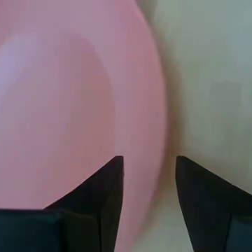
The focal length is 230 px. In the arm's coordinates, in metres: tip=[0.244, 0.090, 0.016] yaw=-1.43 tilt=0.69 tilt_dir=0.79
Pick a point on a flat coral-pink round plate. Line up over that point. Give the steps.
Flat coral-pink round plate: pixel (42, 113)
Spot straight below the gripper: (169, 168)
Error right in the image: about -0.110 m
Error up in the image: about 0.047 m
Image right, in the arm's axes = (cos(yaw), sin(yaw)) = (cos(-1.43), sin(-1.43)) = (0.140, -0.990)
Image up, in the arm's axes = (-sin(yaw), cos(yaw)) = (0.990, 0.140)
Move = error right * image right + error up * image up = -0.110 * (0.140, -0.990) + 0.047 * (0.990, 0.140) = (0.031, 0.115) m
Goal = tip + move = (0.244, 0.090) + (0.031, 0.115) = (0.275, 0.205) m
Length of the move = sqrt(0.031^2 + 0.115^2) = 0.119 m
Lined up before the move (within 0.02 m)? 0.119 >= 0.02, so no
